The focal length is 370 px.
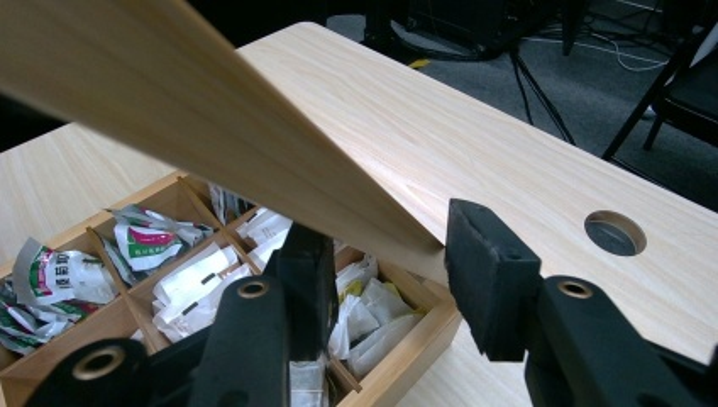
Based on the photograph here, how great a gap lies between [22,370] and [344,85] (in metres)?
0.417

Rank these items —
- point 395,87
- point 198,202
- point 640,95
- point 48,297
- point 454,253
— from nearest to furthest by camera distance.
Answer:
point 454,253
point 48,297
point 198,202
point 395,87
point 640,95

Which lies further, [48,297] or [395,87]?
[395,87]

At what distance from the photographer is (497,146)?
1.329ft

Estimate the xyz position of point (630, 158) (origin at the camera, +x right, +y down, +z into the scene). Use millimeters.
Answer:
(917, -150, 1228)

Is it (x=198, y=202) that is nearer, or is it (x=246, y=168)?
(x=246, y=168)

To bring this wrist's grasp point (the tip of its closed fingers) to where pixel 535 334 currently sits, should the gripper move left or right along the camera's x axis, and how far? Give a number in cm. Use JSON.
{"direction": "right", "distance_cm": 2.5}

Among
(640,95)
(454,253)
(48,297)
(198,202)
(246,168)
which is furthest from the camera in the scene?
(640,95)

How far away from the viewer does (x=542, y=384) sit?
0.216 feet

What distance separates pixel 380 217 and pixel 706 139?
103.9 centimetres

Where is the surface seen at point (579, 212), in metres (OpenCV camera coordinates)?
(0.208, 0.009, 0.344)

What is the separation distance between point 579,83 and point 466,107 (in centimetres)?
139.3

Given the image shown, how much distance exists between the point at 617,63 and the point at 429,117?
1.659 metres

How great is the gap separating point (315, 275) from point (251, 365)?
0.081 ft

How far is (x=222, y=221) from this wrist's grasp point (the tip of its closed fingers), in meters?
0.182

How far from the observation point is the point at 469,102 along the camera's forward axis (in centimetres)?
45.9

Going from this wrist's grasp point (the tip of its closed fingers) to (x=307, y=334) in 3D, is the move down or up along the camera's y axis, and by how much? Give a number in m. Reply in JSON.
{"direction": "down", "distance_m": 0.020}

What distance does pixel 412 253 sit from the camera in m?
0.099

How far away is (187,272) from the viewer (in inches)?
9.62

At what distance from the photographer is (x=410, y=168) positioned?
38.8 centimetres

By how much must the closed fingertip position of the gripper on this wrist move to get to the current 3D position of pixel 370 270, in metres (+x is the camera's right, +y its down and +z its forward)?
(-0.001, 0.039, 0.138)

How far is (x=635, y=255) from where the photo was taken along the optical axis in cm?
31.7

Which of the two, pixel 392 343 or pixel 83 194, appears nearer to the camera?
pixel 392 343

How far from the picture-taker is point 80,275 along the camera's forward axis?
241 mm

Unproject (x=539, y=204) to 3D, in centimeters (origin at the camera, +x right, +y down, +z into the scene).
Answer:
(17.3, 0.1, 35.1)

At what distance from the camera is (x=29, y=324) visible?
0.221 metres

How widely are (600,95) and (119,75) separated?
179.0 cm
